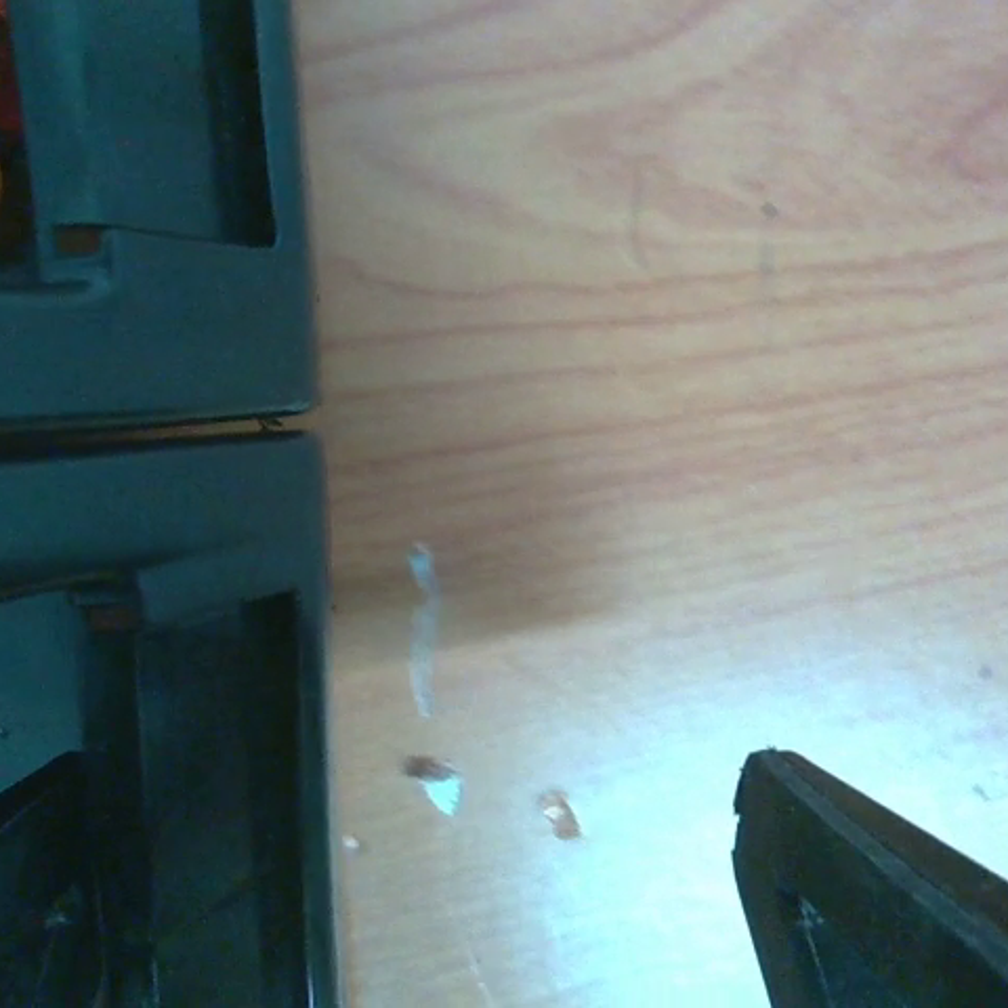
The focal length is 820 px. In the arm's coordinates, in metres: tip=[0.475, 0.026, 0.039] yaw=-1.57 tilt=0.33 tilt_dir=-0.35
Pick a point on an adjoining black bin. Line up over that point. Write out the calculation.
Adjoining black bin: pixel (148, 660)
Where the gripper would land: (414, 728)
Error right in the image ≈ -0.027 m
Error up in the image ≈ 0.023 m
Image right, in the arm's axes = (cos(yaw), sin(yaw)) = (cos(-1.57), sin(-1.57)) = (0.001, -1.000)
Image up, in the arm's axes = (-sin(yaw), cos(yaw)) = (1.000, 0.001)
Move = error right × image right + error up × image up = -0.027 × (0.001, -1.000) + 0.023 × (1.000, 0.001) = (0.023, 0.027) m
New position = tip + move = (0.475, 0.026) + (0.023, 0.027) = (0.498, 0.053) m
Distance to move = √(0.023² + 0.027²) = 0.035 m
Lined up before moving (within 0.02 m)? 0.035 ≥ 0.02, so no
